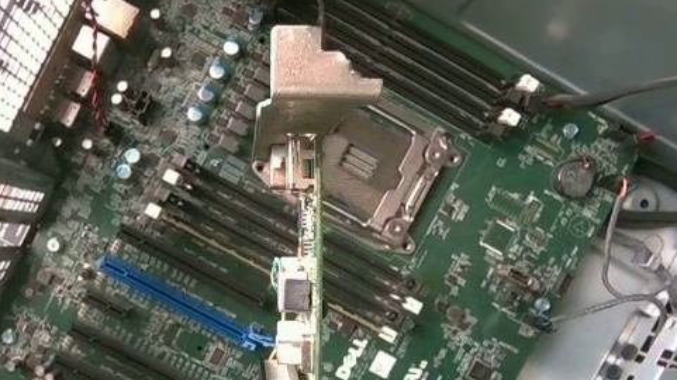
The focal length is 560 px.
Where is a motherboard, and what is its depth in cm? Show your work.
Position in the image: (470, 197)
Opposite edges: (57, 141), (520, 370)
Size in pixels = √((520 - 57)² + (370 - 141)²) = 517 px
Real size ≈ 29.4 cm
Depth = focal length × real size / size in pixels = 560 × 29.4 / 517 = 31.8 cm
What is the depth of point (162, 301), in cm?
30.9
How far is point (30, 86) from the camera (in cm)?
26.6
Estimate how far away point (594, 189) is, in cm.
31.6
